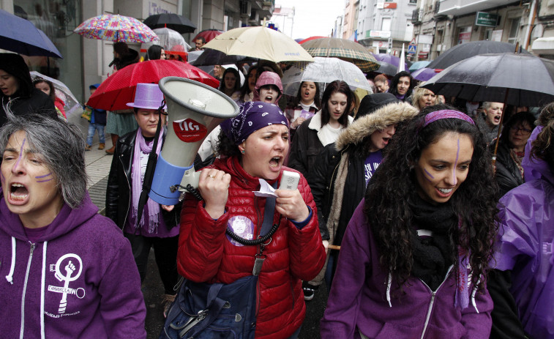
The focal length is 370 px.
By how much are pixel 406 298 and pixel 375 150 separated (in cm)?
137

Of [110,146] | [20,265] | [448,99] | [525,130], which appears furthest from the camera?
[110,146]

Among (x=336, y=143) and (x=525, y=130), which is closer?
(x=336, y=143)

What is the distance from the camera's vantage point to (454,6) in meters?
23.8

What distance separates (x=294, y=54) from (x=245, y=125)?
126 inches

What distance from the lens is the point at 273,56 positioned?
4.53 meters

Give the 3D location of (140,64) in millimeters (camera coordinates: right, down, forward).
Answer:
(-1104, -845, 2984)

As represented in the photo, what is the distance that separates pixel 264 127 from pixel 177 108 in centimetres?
40

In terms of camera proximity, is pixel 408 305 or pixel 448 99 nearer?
pixel 408 305

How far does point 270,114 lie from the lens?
174cm

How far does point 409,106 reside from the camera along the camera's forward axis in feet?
8.42

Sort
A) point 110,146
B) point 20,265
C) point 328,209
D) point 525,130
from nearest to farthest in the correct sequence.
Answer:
point 20,265
point 328,209
point 525,130
point 110,146

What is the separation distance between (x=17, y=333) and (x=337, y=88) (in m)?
3.11

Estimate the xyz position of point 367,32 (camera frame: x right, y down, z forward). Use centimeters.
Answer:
(1368, -2080, 5622)

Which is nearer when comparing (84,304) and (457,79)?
(84,304)

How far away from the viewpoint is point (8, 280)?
1417 millimetres

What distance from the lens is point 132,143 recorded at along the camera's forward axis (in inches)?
106

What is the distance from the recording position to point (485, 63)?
3113 mm

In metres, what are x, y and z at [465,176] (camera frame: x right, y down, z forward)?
(0.80, 0.03, 1.57)

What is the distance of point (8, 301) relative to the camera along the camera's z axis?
4.65ft

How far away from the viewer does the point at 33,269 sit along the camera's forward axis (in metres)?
1.43

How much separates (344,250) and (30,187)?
1315 mm

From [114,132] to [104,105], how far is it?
3938 millimetres
